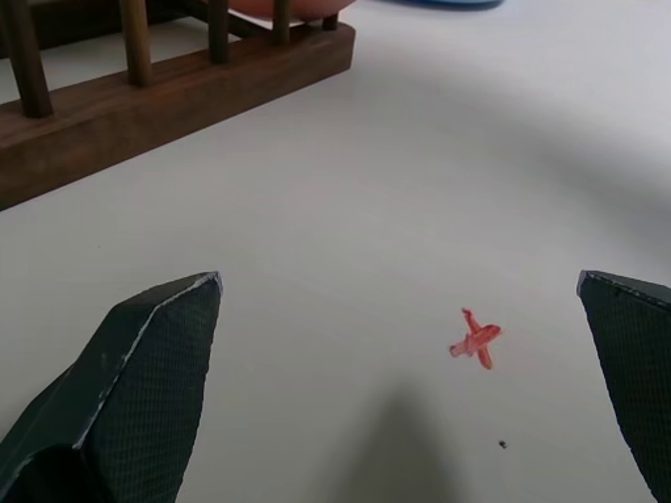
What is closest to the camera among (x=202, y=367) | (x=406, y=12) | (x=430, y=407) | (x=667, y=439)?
(x=667, y=439)

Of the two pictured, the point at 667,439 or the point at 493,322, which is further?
the point at 493,322

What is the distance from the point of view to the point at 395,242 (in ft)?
0.598

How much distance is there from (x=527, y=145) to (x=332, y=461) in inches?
7.59

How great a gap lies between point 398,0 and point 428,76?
14.7cm

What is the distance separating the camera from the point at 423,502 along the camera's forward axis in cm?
11.5

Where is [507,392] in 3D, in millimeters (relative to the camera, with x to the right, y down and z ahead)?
(48, 39, 142)

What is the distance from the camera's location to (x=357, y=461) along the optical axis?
0.394 ft

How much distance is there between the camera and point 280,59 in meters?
0.235

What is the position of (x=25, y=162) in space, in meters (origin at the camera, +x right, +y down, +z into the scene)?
(-0.094, -0.027, 0.158)

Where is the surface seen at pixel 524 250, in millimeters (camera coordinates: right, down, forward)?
(70, 0, 190)

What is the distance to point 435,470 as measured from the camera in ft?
0.398

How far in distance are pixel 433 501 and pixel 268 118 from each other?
17.4 cm

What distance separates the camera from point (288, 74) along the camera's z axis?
0.798 feet

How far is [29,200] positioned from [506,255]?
163 mm

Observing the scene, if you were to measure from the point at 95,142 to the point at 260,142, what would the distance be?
0.220 feet

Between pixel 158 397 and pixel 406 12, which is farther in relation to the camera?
pixel 406 12

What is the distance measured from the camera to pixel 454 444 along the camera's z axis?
127 mm

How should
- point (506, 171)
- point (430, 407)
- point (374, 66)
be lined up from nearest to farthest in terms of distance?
point (430, 407) → point (506, 171) → point (374, 66)

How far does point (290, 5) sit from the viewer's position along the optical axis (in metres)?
0.233

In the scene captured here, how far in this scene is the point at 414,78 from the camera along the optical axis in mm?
296

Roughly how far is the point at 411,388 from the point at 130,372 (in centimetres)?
8.8

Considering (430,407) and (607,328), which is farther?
(430,407)
